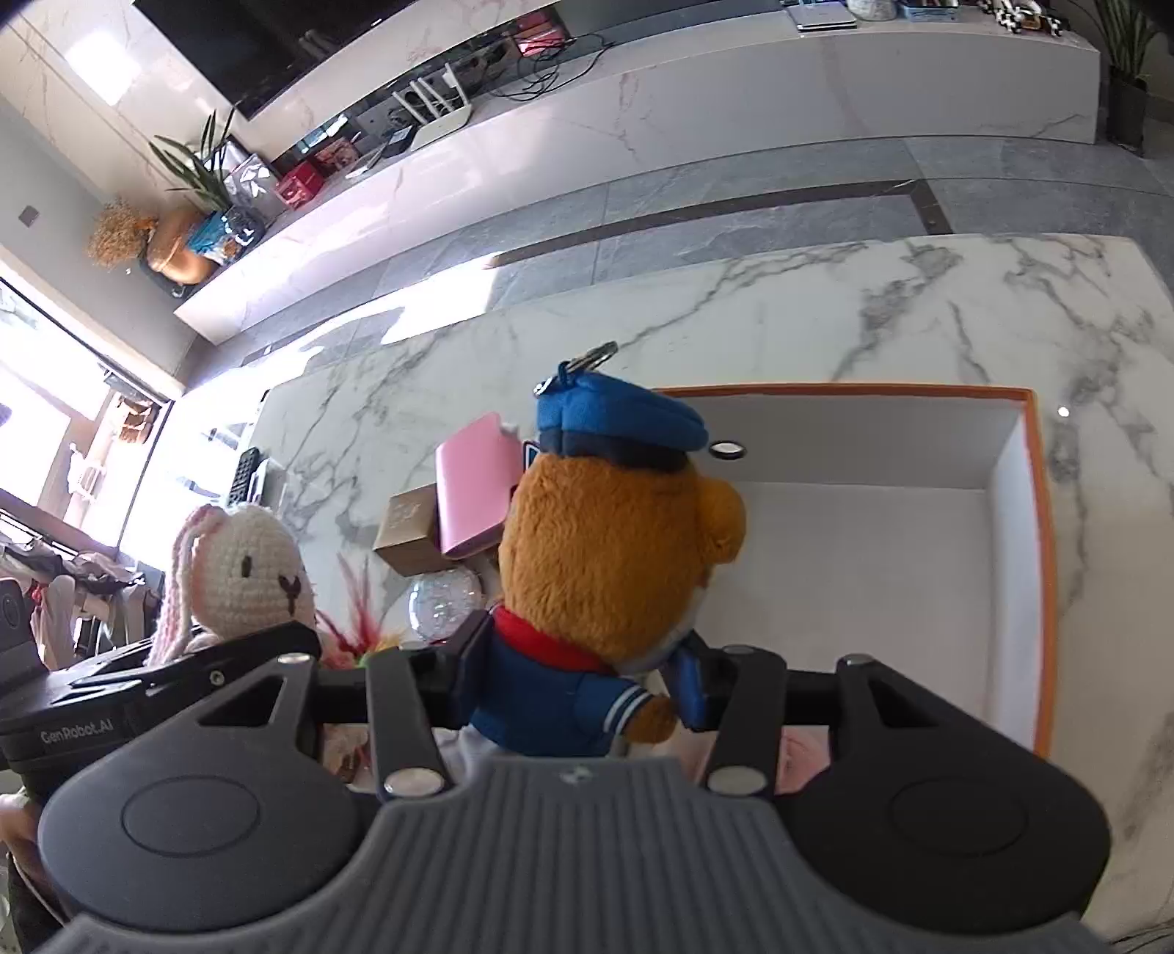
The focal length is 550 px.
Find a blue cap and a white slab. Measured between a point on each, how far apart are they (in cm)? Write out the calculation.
Blue cap: pixel (588, 415), depth ≈ 10.9 cm
White slab: pixel (743, 84), depth ≈ 96.4 cm
Difference across the image ≈ 100.0 cm
Depth difference = 96.4 − 10.9 = 85.5 cm
Straight-line distance = √(difference across the image² + depth difference²) = √(100.0² + 85.5²) = 131.6 cm
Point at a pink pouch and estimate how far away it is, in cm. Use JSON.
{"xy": [478, 461], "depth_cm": 41.3}
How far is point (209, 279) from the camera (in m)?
1.785
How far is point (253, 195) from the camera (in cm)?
157.5
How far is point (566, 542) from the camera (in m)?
0.107
